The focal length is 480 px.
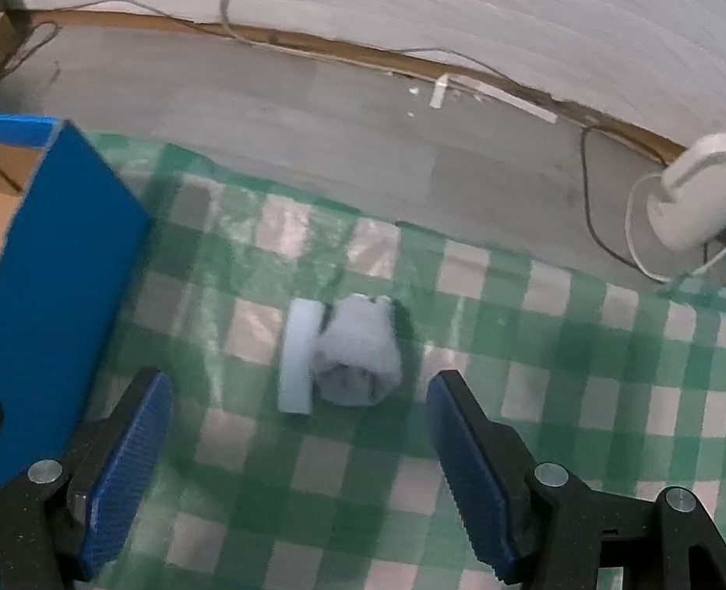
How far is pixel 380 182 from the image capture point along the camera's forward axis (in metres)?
0.739

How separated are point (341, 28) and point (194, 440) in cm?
74.1

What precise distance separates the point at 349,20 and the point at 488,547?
32.73 inches

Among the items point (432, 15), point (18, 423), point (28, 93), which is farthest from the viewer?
point (28, 93)

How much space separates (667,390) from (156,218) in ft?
1.242

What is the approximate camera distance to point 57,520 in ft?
0.206

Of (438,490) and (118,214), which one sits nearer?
(118,214)

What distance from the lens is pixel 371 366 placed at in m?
0.248

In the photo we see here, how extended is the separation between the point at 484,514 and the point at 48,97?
102.5 cm

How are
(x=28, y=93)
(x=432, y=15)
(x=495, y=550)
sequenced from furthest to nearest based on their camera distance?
(x=28, y=93) → (x=432, y=15) → (x=495, y=550)

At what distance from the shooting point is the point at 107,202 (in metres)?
0.234

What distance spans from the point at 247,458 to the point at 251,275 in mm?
112

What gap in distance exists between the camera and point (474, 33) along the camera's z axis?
68.9 centimetres

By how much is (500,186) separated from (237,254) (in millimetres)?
573

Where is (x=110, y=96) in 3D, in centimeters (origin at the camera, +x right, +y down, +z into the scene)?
(-46.9, -37.3, 75.7)

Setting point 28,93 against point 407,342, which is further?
point 28,93

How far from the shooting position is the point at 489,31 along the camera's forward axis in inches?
26.66

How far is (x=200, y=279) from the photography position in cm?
28.4

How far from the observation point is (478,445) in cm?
9.1

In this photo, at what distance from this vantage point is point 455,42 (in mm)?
721

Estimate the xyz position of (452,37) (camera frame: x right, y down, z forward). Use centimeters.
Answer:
(16.2, -42.2, 71.2)

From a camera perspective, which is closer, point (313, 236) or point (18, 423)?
point (18, 423)

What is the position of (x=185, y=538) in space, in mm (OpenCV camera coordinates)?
(-100, 148, 247)
